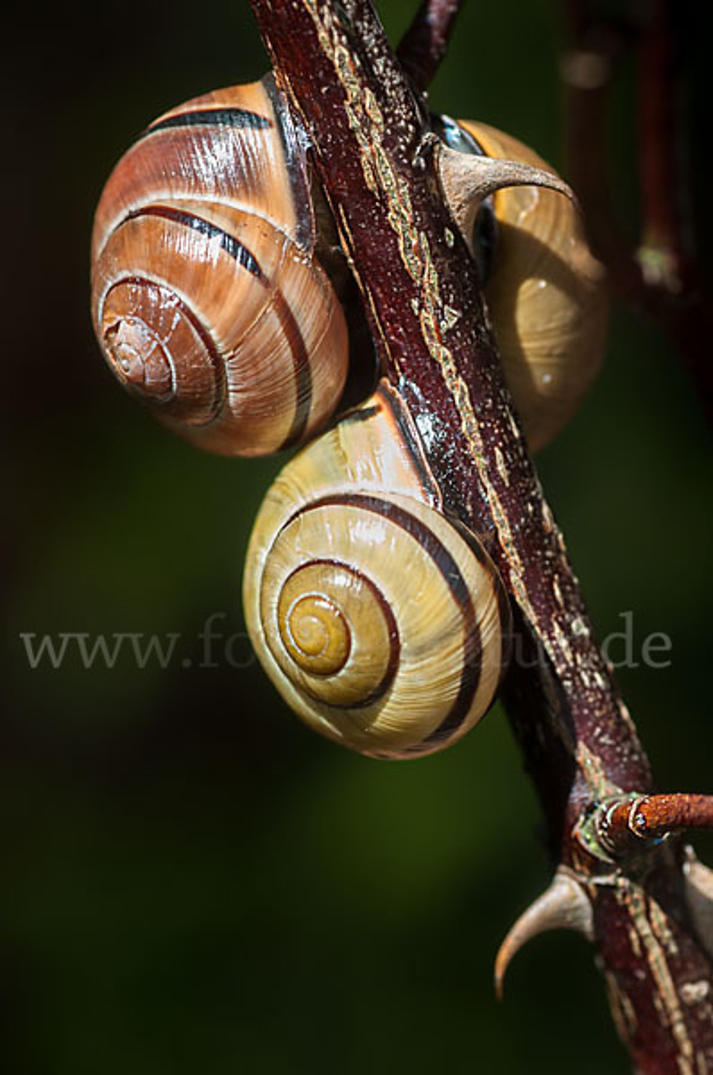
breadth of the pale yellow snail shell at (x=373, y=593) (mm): 15
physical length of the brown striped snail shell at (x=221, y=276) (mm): 21
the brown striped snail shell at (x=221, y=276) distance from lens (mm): 107
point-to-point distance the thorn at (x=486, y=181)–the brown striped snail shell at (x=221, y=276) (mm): 17
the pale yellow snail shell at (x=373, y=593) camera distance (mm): 107
